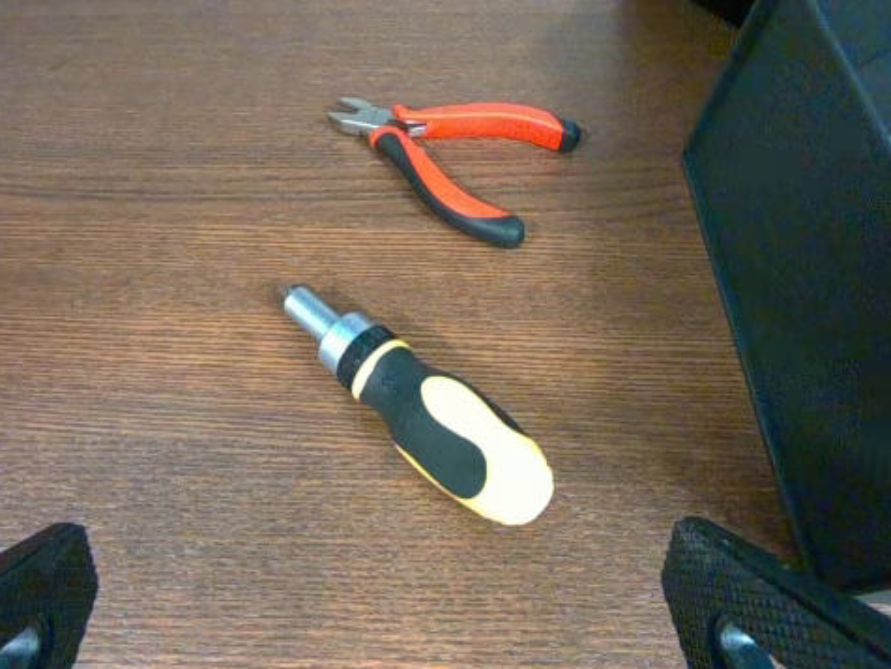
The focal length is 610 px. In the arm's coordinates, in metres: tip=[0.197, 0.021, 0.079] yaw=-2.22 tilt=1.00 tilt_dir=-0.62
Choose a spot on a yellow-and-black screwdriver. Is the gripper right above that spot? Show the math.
Yellow-and-black screwdriver: pixel (420, 405)
Spot straight below the gripper: (390, 624)
Offset right in the image ≈ 0.009 m
Offset up in the image ≈ 0.056 m
Image right, in the arm's axes = (cos(yaw), sin(yaw)) = (cos(-2.22), sin(-2.22)) = (-0.605, -0.797)
Image up, in the arm's axes = (-sin(yaw), cos(yaw)) = (0.797, -0.605)
Move = offset right × image right + offset up × image up = 0.009 × (-0.605, -0.797) + 0.056 × (0.797, -0.605) = (0.039, -0.041) m
Target = tip + move = (0.197, 0.021) + (0.039, -0.041) = (0.236, -0.020) m
Length of the move = √(0.039² + (-0.041)²) = 0.057 m
Lined up (within 0.02 m)? 0.057 ≥ 0.02, so no
